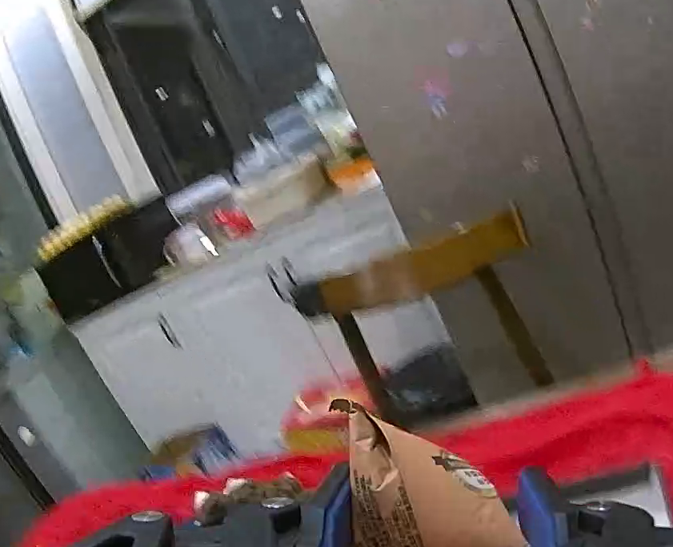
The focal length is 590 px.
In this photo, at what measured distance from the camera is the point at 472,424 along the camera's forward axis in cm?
45.0

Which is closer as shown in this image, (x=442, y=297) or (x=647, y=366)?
(x=647, y=366)

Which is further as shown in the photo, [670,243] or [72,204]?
[72,204]

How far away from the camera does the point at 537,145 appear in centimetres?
118.7

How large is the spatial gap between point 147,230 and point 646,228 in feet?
5.36

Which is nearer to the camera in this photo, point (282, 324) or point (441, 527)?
point (441, 527)

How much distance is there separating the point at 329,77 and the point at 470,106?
2.498 feet

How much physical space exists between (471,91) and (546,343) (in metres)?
0.60

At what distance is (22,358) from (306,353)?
1176mm

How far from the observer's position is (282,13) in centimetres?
201.6

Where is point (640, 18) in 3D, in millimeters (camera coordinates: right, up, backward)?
(599, 548, -1039)

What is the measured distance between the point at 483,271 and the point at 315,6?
66.7cm

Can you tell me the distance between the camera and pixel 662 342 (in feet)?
4.12

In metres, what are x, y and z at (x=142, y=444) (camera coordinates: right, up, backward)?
(-0.845, -0.698, -2.373)

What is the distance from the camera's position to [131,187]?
2.29 metres

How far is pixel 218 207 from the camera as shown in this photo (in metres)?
2.09

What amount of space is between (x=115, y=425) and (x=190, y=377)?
0.57 metres

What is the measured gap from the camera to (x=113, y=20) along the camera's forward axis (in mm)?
2181

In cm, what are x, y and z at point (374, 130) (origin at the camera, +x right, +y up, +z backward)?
(7.6, 30.7, -125.7)

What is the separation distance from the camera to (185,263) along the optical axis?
2020 mm

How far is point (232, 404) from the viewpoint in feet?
6.77

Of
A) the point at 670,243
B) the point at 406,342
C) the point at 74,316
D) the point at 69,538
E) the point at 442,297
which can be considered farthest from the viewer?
the point at 74,316

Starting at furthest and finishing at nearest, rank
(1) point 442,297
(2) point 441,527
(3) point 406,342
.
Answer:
(3) point 406,342 → (1) point 442,297 → (2) point 441,527
